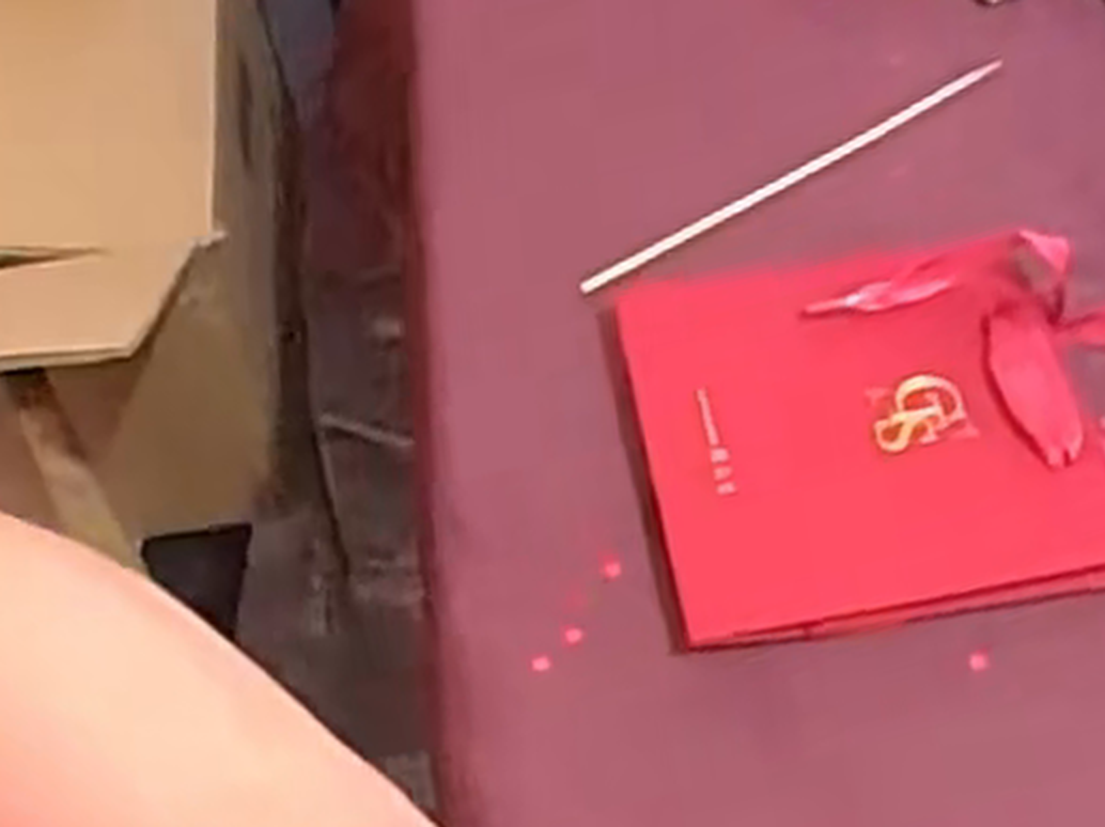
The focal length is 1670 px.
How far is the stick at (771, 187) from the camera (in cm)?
62.7
